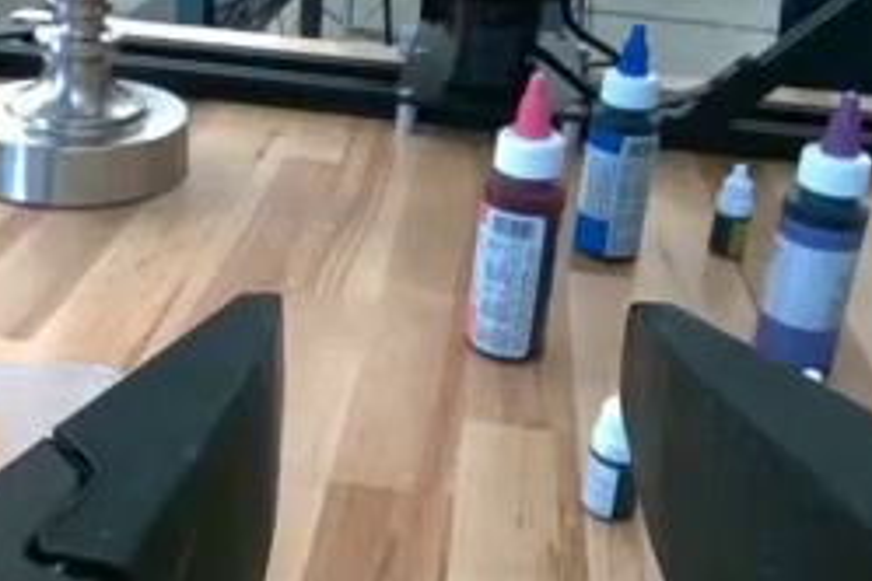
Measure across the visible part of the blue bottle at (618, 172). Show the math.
True size ≈ 12.1 cm
Edge pixels: (605, 260), (640, 29)
Apparent size = √((640 - 605)² + (260 - 29)²) = 234 px
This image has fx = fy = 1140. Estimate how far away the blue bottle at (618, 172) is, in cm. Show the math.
Distance from the camera = focal length · true size / apparent size = 1140 · 12.1 / 234 = 58.9 cm
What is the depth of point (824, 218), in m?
0.453
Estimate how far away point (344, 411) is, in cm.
44.5
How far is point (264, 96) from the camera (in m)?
0.801
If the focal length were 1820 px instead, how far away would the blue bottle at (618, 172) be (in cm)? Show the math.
Distance from the camera = focal length · true size / apparent size = 1820 · 12.1 / 234 = 94.1 cm
